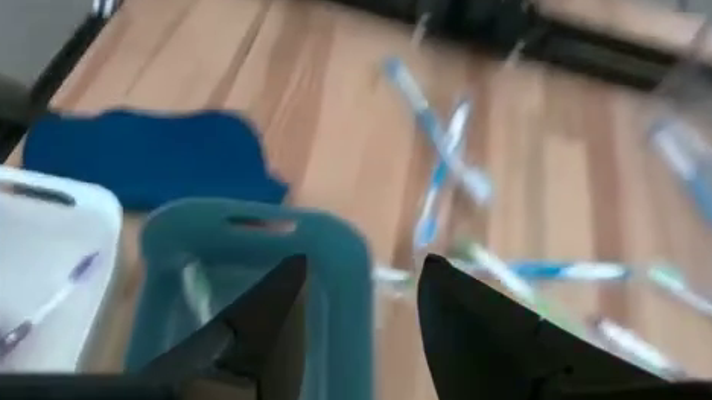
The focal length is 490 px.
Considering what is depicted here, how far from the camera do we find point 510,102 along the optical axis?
1.723 feet

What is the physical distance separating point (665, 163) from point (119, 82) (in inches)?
21.36

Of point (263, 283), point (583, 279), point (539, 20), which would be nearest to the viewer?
point (263, 283)

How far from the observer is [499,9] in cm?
53.0

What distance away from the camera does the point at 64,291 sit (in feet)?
1.032

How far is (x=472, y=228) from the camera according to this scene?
1.424 ft

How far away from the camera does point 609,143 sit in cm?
52.5

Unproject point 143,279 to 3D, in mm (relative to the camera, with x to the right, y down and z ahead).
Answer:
(-138, 51, 311)

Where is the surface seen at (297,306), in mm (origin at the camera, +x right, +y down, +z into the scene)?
(-10, 18, 83)

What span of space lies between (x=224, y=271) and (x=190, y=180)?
8.6cm

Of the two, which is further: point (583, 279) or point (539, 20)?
point (539, 20)

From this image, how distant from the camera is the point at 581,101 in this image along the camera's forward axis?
0.550 metres

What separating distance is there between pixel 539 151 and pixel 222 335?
1.567ft

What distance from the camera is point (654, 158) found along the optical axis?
0.527 m

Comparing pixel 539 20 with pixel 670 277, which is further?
pixel 539 20

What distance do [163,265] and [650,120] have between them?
51.6 cm

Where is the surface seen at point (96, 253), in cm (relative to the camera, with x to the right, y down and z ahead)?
(-17.1, 3.5, 31.3)

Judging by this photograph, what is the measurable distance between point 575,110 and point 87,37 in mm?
501

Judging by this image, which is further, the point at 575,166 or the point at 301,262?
the point at 575,166

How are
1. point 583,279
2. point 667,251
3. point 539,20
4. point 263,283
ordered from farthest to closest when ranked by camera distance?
point 539,20 → point 667,251 → point 583,279 → point 263,283

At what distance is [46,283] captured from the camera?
12.42 inches

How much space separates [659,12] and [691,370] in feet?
1.531

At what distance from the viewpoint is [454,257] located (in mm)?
415
